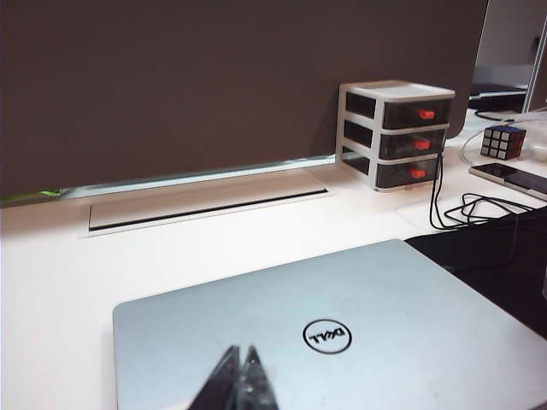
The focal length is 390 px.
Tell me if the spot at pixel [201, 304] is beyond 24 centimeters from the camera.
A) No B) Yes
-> B
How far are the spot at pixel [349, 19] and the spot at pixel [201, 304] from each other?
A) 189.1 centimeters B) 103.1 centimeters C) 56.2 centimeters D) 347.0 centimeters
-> C
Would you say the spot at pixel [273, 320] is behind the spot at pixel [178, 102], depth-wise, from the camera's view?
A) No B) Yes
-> A
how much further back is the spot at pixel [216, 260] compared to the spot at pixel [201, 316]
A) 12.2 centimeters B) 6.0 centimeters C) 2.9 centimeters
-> A
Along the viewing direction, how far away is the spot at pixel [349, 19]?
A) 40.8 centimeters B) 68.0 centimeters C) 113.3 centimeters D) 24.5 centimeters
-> B
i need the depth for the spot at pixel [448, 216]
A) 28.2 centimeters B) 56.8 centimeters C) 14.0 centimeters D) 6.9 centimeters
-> B
